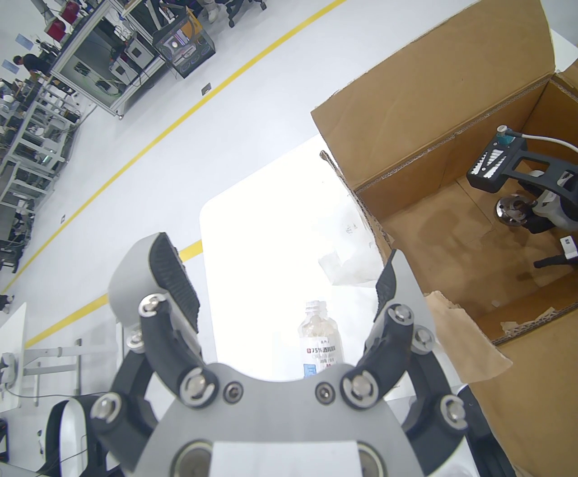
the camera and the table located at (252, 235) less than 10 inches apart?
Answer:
no
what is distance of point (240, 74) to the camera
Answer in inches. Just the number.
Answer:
74.5
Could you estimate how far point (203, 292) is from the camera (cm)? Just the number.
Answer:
139.3
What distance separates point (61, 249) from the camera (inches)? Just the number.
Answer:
102.0
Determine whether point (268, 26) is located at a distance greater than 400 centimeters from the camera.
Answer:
no
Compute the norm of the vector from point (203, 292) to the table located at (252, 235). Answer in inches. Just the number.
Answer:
39.0
